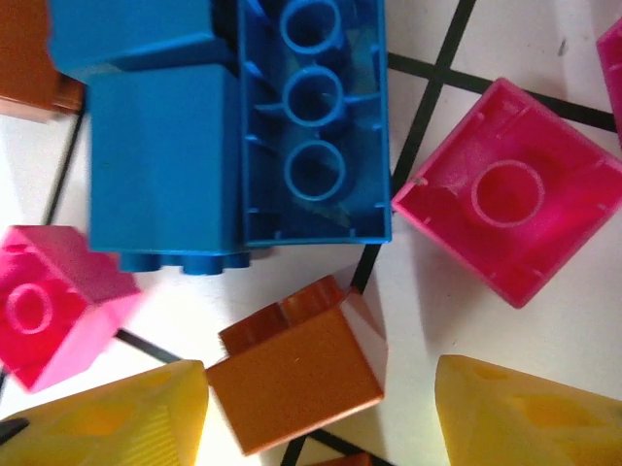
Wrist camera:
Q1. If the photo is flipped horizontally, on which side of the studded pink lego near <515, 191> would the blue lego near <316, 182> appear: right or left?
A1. Right

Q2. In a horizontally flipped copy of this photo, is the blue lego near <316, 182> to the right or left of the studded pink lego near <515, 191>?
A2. Right

